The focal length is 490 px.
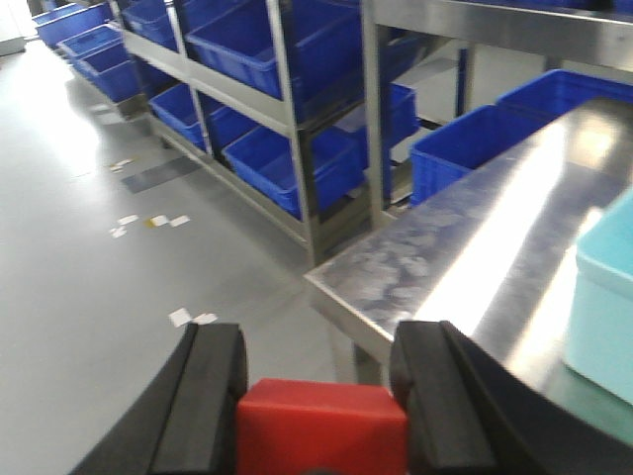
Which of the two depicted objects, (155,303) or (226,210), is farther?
(226,210)

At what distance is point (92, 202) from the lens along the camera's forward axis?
209.8 cm

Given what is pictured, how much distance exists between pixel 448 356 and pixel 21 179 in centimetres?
265.3

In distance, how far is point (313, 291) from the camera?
1.511ft

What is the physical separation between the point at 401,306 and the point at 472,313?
0.189 ft

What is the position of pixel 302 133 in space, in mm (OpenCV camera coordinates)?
(-39, -238, 1314)

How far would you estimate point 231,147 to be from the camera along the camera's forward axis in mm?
1755

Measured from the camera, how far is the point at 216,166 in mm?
1927

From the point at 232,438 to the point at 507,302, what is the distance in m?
0.366

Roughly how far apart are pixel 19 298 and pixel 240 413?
1838 millimetres

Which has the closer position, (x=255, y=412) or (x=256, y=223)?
(x=255, y=412)

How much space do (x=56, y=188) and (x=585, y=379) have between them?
2333mm

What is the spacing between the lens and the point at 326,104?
52.24 inches

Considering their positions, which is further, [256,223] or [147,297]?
[256,223]

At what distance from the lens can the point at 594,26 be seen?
66.6 cm

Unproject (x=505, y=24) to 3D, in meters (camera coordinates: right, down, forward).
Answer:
(0.290, -0.303, 0.759)

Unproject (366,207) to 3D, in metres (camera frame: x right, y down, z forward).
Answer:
(0.164, -0.047, 1.614)

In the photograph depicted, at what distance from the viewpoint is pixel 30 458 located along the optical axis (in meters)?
1.173

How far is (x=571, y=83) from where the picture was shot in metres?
1.417

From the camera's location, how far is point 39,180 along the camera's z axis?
2303mm

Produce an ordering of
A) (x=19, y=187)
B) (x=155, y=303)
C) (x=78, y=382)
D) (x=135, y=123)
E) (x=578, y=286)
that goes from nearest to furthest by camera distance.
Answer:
(x=578, y=286) → (x=78, y=382) → (x=155, y=303) → (x=19, y=187) → (x=135, y=123)

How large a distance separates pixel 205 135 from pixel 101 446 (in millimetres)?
1864

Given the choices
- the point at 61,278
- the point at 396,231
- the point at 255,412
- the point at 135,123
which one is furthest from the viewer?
the point at 135,123
